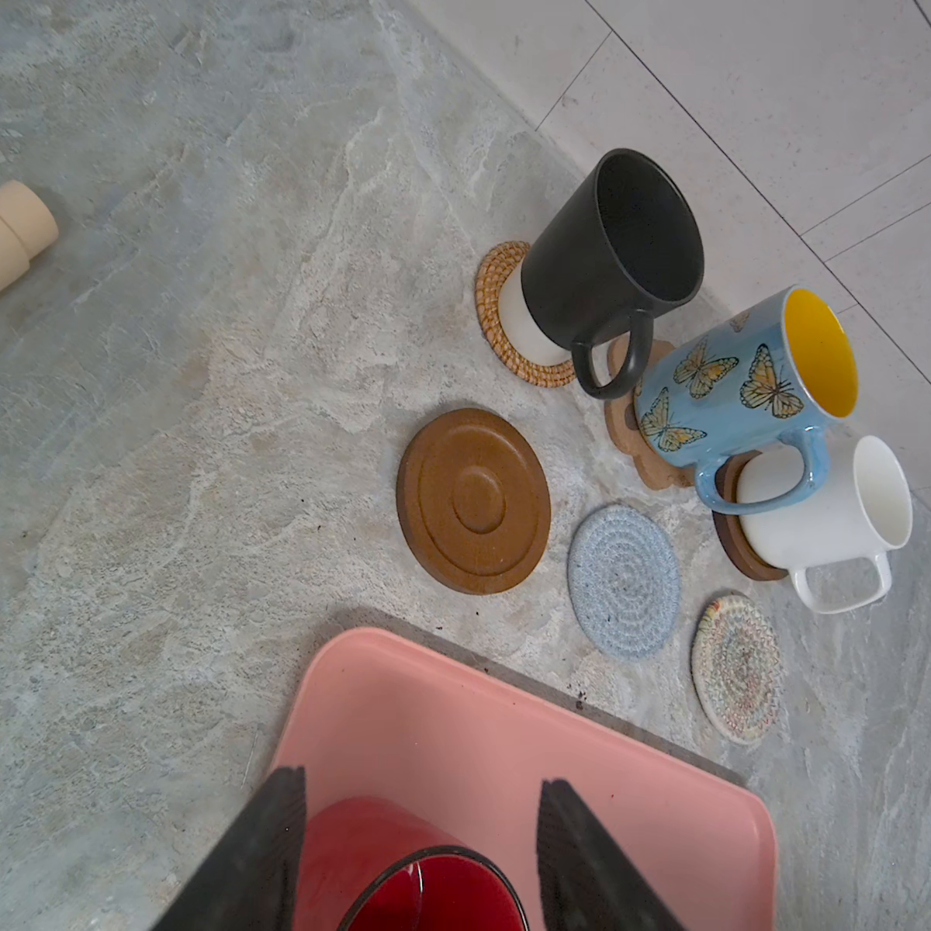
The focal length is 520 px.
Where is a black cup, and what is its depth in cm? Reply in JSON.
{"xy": [614, 263], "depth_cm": 27.5}
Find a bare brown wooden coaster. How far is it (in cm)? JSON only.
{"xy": [469, 489], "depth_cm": 32.9}
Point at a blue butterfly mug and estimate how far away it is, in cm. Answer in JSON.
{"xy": [753, 385], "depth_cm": 33.0}
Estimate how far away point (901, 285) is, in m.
0.47
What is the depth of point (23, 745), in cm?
21.2
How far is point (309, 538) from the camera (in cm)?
28.3
